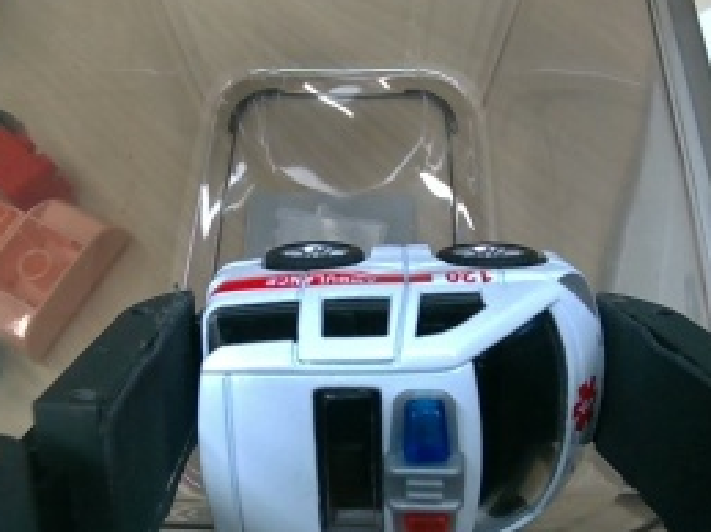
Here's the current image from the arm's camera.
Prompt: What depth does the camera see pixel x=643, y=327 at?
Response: Roughly 3.2 inches.

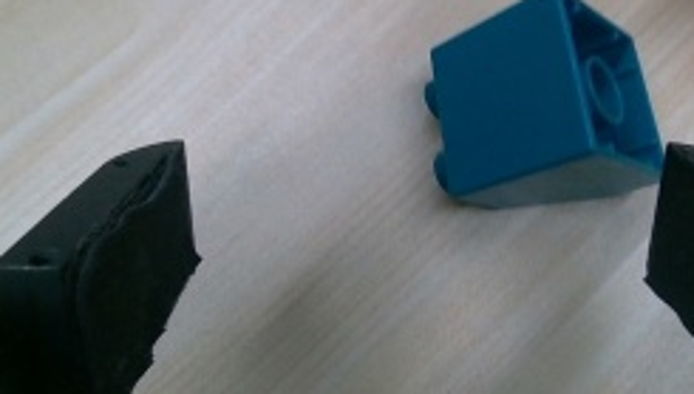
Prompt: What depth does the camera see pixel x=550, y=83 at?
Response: Roughly 3.9 inches.

